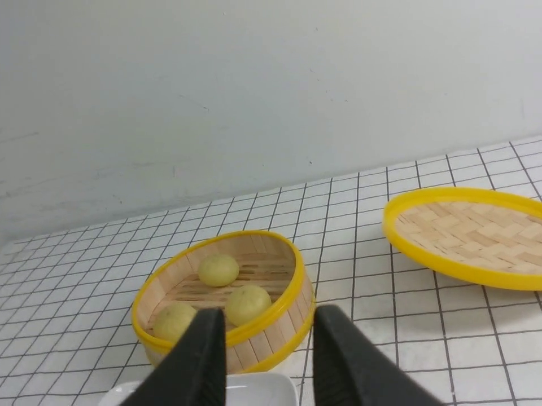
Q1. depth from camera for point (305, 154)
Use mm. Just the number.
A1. 928

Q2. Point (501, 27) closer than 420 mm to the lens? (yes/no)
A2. No

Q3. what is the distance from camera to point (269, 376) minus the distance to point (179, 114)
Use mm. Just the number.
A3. -407

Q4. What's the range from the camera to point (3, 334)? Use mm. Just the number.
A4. 829

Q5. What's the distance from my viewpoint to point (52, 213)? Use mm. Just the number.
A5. 1125

